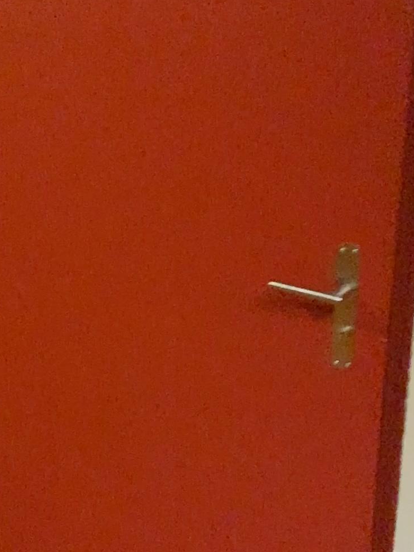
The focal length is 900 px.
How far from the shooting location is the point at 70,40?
5.57 ft

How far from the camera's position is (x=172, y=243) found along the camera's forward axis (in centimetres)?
172

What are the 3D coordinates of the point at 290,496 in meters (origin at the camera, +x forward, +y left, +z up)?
(1.75, -0.16, -0.43)

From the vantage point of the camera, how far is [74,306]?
1868mm

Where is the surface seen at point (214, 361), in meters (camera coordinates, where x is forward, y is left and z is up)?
(1.75, -0.01, -0.17)

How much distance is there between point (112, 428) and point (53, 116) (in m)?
0.67

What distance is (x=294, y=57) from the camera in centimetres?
151

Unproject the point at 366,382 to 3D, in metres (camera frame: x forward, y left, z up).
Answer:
(1.61, -0.28, -0.19)

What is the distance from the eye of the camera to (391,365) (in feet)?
5.26

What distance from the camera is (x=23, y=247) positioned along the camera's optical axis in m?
1.89

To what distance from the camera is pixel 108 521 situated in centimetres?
200

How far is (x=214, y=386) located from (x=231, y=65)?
612 mm

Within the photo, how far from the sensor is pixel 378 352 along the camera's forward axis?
1.59m

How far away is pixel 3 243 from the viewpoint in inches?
75.2
